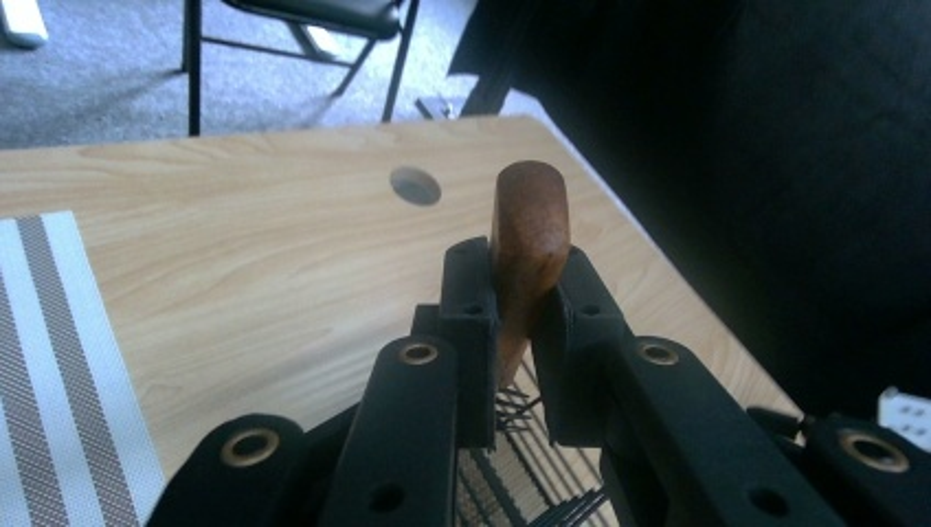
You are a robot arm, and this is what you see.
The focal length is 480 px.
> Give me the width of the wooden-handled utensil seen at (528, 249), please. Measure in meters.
0.012
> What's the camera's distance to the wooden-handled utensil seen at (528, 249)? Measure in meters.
0.081
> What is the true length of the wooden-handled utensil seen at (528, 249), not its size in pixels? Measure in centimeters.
3.6
